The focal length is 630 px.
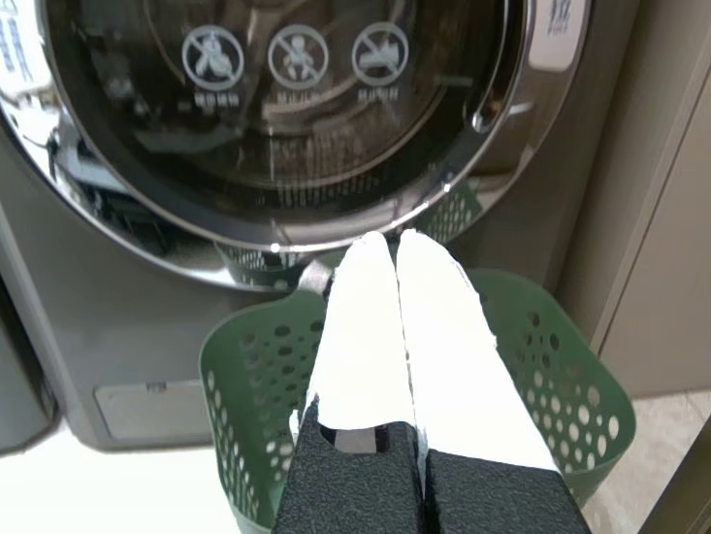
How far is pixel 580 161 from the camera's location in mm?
696

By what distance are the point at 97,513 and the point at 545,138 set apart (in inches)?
28.59

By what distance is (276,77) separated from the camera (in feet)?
1.842

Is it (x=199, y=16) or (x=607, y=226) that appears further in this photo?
(x=607, y=226)

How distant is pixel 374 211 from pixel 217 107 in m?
0.194

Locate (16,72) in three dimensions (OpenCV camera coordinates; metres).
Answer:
(-0.284, -0.163, 0.517)

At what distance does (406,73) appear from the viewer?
1.916ft

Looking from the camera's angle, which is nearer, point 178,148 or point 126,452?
point 178,148

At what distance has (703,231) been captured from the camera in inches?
30.31

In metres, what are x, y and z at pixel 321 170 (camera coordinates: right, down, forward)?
(-0.034, -0.097, 0.630)

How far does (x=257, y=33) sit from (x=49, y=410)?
645 millimetres

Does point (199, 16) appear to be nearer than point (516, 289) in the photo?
Yes

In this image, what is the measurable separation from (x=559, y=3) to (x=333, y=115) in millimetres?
224

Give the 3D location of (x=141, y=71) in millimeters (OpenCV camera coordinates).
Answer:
(-186, -170, 541)

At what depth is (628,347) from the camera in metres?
0.887

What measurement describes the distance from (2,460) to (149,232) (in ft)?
1.594

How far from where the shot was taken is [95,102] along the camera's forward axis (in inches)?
21.52

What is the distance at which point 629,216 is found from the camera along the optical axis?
0.745 meters

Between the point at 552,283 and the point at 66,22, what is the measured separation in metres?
0.633

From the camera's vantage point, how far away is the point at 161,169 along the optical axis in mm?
599

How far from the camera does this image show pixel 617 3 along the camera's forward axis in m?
0.586
